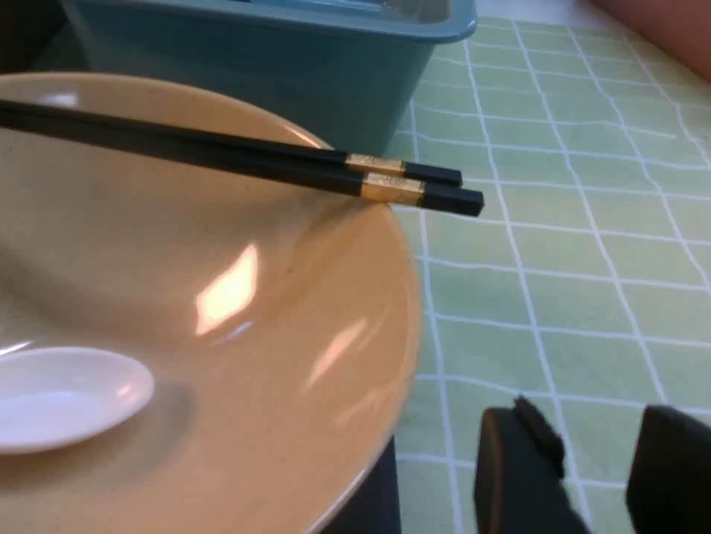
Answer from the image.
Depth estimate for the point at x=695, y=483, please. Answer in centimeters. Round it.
approximately 9 cm
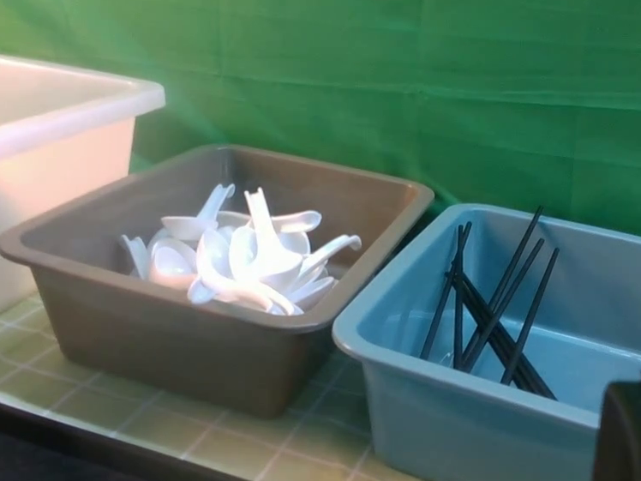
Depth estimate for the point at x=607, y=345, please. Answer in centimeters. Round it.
approximately 61 cm
